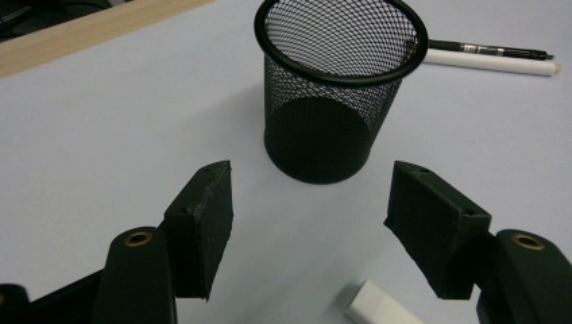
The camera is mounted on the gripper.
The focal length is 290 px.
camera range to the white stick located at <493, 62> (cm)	28
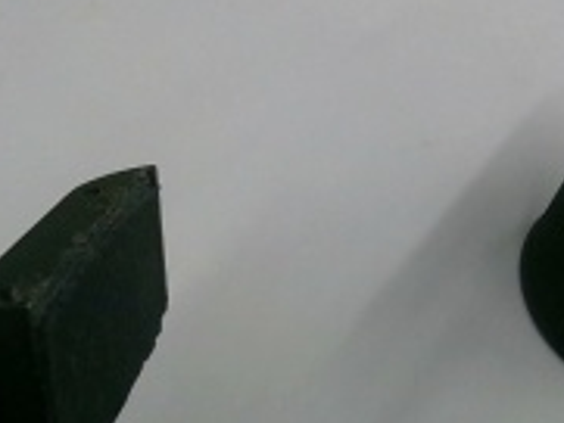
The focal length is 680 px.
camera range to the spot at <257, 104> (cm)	29
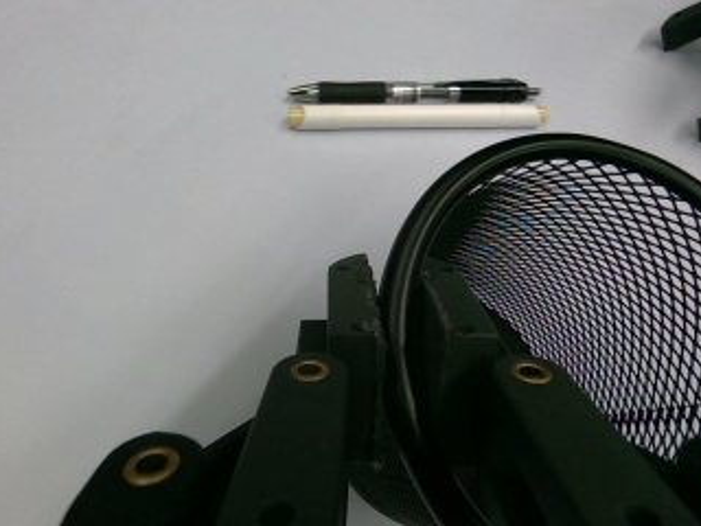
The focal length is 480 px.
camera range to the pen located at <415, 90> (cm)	27
